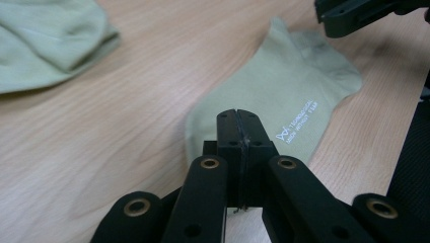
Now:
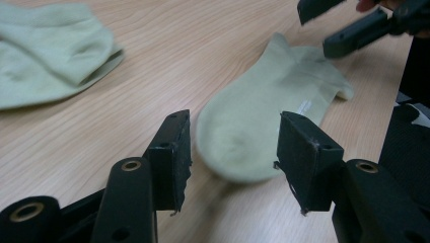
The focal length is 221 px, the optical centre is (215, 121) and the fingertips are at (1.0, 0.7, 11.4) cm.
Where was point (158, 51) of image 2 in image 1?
[159, 35]
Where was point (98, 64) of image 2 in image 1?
[90, 48]
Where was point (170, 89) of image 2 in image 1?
[170, 77]
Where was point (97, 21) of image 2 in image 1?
[91, 0]
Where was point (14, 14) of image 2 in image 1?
out of view
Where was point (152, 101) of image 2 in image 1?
[149, 90]
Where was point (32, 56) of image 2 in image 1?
[19, 37]
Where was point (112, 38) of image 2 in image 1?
[105, 19]
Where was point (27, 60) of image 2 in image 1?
[13, 41]
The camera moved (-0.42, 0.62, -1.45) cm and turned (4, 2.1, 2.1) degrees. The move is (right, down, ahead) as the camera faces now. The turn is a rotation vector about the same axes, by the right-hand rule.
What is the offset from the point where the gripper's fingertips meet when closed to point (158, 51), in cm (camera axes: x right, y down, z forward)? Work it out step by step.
Match in image 1: (159, 35)
Lens distortion: small
Corrected for the turn = (159, 35) rotated by (-4, -2.1, -2.1) degrees = (149, 54)
Disparity in x = 149 - 158 = -9 px, too small to triangulate
Estimated depth ≈ 19.5 cm
Right of the camera = (x - centre x) · depth / focal length = (158 - 215) · 19.5 / 221 = -5.0 cm
Down from the camera = (y - centre y) · depth / focal length = (51 - 121) · 19.5 / 221 = -6.2 cm
Offset = (right, down, depth) - fingertips = (-5.0, -6.2, 19.5) - (1.0, 0.7, 11.4) = (-6.0, -6.9, 8.1) cm
Is that point where the fingertips would close? no
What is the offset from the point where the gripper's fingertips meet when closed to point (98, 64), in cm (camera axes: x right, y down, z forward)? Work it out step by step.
Match in image 1: (90, 48)
Lens distortion: small
Corrected for the turn = (90, 48) rotated by (-4, -2.1, -2.1) degrees = (79, 68)
Disparity in x = 79 - 98 = -19 px
Pixels from centre = 79 - 215 = -136 px
Depth = (focal length · move right - pixels from centre · move ahead) / disparity = (221 · (-0.42) - (-136) · (-1.45)) / (-19) = (-92.82 - 197.2) / (-19) = -290.02 / (-19) = 15.3 cm
Right of the camera = (x - centre x) · depth / focal length = (98 - 215) · 15.3 / 221 = -8.1 cm
Down from the camera = (y - centre y) · depth / focal length = (64 - 121) · 15.3 / 221 = -3.9 cm
Offset = (right, down, depth) - fingertips = (-8.1, -3.9, 15.3) - (1.0, 0.7, 11.4) = (-9.1, -4.6, 3.9) cm
Is that point where the fingertips would close? no
